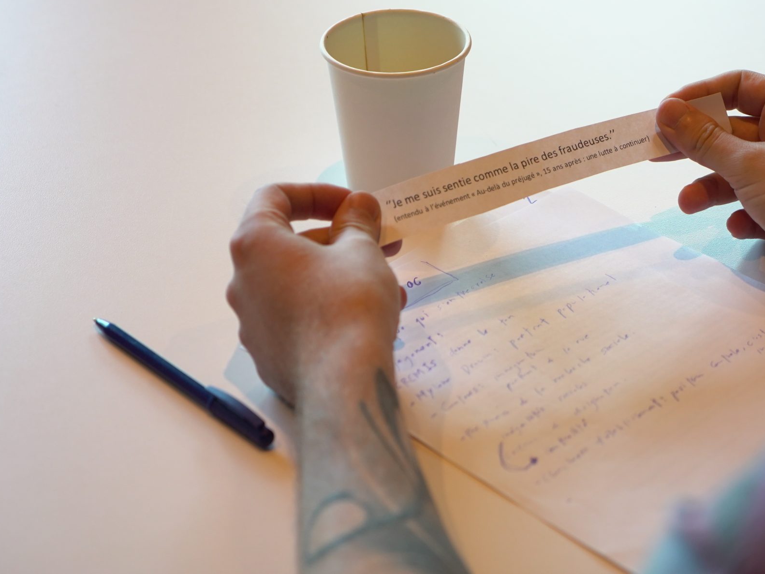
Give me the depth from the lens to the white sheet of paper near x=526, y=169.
62.3 centimeters

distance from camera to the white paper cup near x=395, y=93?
59.1 centimeters

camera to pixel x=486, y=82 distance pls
74.8 centimeters

